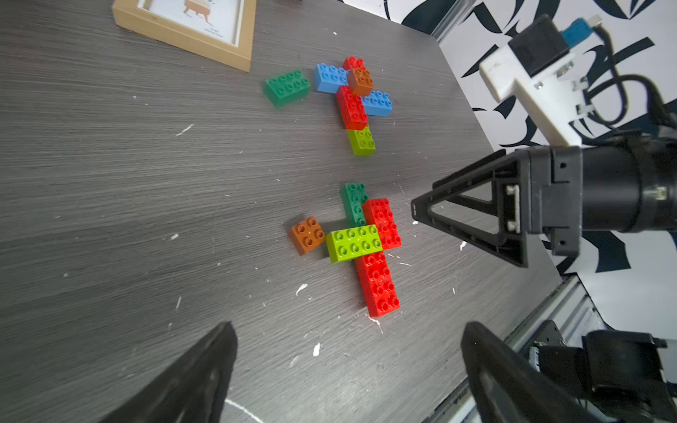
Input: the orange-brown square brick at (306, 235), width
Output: About 3.6 cm
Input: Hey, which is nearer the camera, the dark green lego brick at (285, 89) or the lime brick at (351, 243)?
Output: The lime brick
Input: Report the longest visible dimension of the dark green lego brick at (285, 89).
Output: About 6.7 cm
